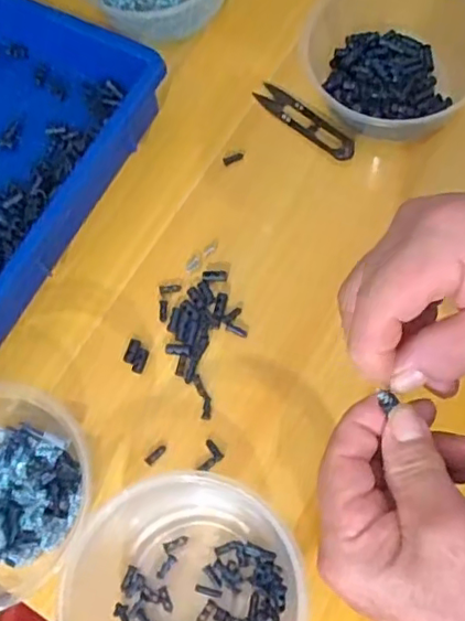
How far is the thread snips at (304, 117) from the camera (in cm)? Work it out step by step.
Opposite edges: (253, 91), (351, 159)
Actual size ~ 9.7 cm
Size in pixels = sqrt((351 - 253)**2 + (159 - 91)**2) = 119 px
Focal length ~ 650 px
Depth = focal length * actual size / size in pixels = 650 * 9.7 / 119 = 53.0 cm
